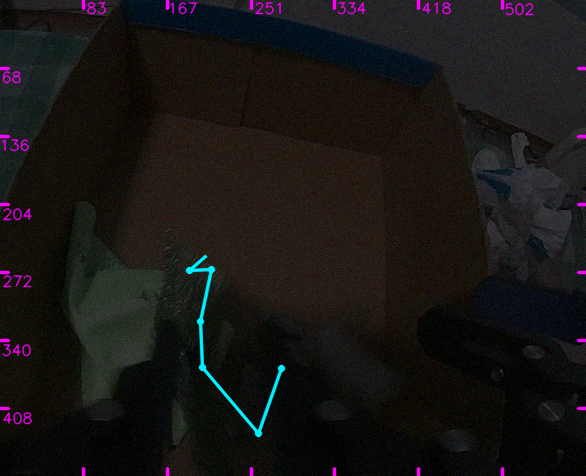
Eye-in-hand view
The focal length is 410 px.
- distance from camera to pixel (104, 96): 23.9 cm.
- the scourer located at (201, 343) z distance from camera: 12.9 cm.
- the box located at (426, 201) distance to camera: 26.6 cm.
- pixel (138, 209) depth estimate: 27.9 cm.
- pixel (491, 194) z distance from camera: 31.6 cm.
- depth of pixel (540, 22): 72.2 cm.
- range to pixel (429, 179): 26.5 cm.
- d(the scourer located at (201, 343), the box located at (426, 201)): 19.1 cm.
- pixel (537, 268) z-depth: 32.2 cm.
